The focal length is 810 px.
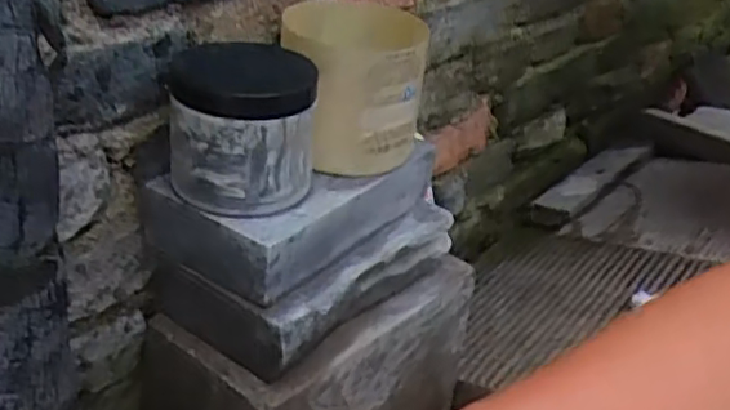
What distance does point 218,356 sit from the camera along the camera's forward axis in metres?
0.532

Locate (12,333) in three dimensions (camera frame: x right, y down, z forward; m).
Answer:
(-0.172, 0.062, 0.398)

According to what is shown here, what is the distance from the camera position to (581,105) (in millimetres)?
1079

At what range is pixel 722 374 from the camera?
30.1 centimetres

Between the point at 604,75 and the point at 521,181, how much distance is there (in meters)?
0.212

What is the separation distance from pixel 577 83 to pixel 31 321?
32.02 inches

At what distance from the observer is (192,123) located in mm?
477

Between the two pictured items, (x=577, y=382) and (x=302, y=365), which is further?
(x=302, y=365)

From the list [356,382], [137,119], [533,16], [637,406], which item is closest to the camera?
[637,406]

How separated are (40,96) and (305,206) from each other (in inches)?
7.45

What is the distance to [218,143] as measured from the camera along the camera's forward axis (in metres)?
0.475

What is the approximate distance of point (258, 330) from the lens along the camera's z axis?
1.662 feet

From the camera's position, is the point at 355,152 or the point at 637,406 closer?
the point at 637,406

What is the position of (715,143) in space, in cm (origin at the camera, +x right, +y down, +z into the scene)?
(50.4, -8.8, 114.4)

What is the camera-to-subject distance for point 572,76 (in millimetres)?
1031

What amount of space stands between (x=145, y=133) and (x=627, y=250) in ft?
1.916

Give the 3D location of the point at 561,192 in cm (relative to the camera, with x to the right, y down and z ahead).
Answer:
(25.6, -1.6, 104.1)

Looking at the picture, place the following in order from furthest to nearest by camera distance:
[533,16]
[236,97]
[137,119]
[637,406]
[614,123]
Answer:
[614,123]
[533,16]
[137,119]
[236,97]
[637,406]

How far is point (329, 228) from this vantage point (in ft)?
1.742

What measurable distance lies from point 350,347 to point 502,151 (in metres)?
0.471

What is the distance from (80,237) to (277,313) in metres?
0.135

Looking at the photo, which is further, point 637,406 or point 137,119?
point 137,119

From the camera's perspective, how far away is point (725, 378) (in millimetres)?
301
